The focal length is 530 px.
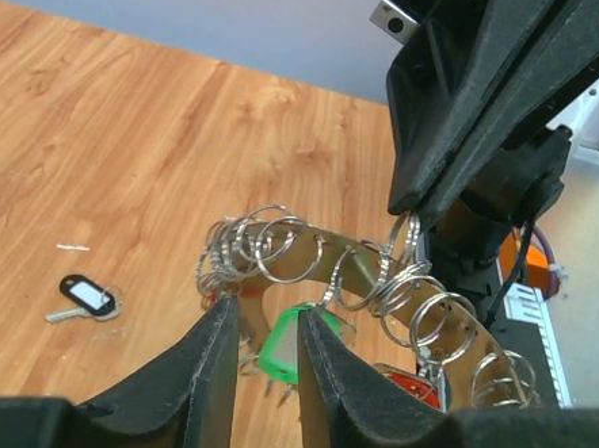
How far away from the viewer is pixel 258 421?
35.8 cm

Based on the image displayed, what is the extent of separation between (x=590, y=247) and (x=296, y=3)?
0.462 metres

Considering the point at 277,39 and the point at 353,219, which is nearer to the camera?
the point at 353,219

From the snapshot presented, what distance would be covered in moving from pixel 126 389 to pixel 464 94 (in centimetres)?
12.1

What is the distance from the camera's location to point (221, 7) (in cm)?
71.3

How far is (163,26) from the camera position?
0.737m

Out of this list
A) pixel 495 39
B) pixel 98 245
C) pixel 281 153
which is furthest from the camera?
pixel 281 153

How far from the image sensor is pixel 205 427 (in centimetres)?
8.7

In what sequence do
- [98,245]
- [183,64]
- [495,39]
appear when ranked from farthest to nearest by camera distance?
[183,64] → [98,245] → [495,39]

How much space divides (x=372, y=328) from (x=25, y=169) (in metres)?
0.344

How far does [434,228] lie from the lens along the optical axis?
1.754ft

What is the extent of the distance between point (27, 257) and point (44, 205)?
0.062m

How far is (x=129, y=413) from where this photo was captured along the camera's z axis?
0.226 feet

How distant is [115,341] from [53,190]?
173mm

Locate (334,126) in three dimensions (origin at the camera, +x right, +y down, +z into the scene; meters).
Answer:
(0.041, -0.119, 0.657)

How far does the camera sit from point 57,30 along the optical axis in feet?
2.185

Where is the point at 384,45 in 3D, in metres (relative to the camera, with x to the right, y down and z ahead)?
(0.112, -0.237, 0.722)

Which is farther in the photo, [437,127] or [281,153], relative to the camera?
[281,153]

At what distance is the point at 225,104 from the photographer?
63.3 centimetres

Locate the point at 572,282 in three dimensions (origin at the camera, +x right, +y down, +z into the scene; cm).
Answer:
(27.7, 6.0, 55.1)

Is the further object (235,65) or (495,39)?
(235,65)

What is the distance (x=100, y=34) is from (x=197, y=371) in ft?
2.284

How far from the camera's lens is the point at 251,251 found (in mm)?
171
